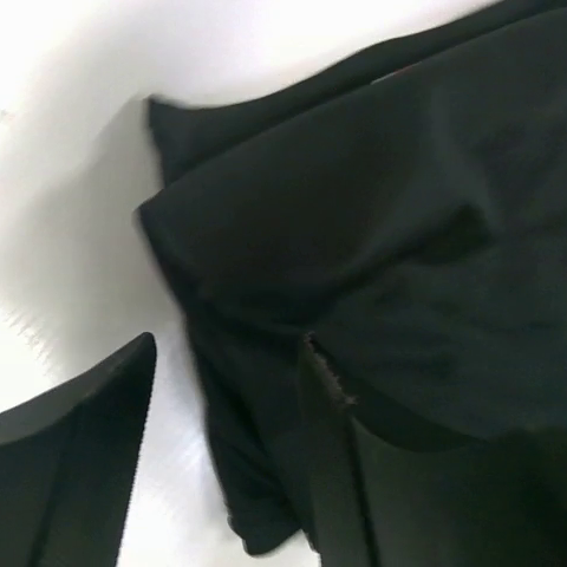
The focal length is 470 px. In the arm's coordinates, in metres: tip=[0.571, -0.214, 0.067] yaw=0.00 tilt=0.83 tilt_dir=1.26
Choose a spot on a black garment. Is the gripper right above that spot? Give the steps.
Black garment: pixel (419, 217)
Spot straight below the gripper: (204, 325)
Offset right in the image ≈ 0.081 m
Offset up in the image ≈ 0.040 m
Image right, in the arm's axes = (cos(yaw), sin(yaw)) = (cos(0.00), sin(0.00)) = (1.000, 0.000)
Image up, in the arm's axes = (-sin(yaw), cos(yaw)) = (0.000, 1.000)
Move = offset right · image right + offset up · image up = 0.081 · (1.000, 0.000) + 0.040 · (0.000, 1.000) = (0.081, 0.040) m
Goal = tip + move = (0.571, -0.214) + (0.081, 0.040) = (0.652, -0.174) m
Distance to move = √(0.081² + 0.040²) = 0.090 m
Lined up (within 0.02 m)? 0.090 ≥ 0.02, so no
